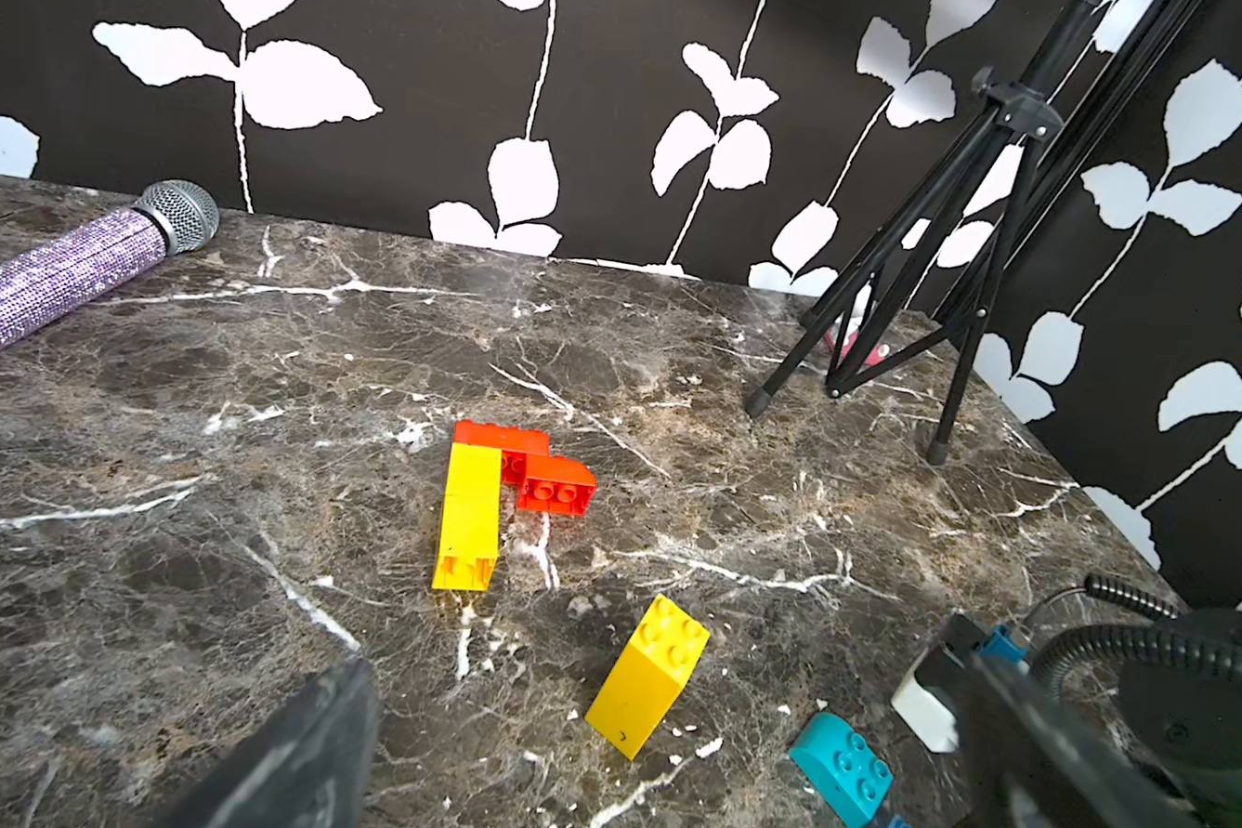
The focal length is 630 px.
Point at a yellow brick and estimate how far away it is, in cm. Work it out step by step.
Location: (656, 663)
Opposite edges: (618, 659), (677, 696)
Apparent size = √((677 - 618)² + (696 - 659)²) = 70 px
Real size ≈ 3.2 cm
Depth = focal length · real size / apparent size = 630 · 3.2 / 70 = 28.8 cm
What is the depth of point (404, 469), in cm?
41.1
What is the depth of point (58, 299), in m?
0.386
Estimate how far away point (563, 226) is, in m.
0.690
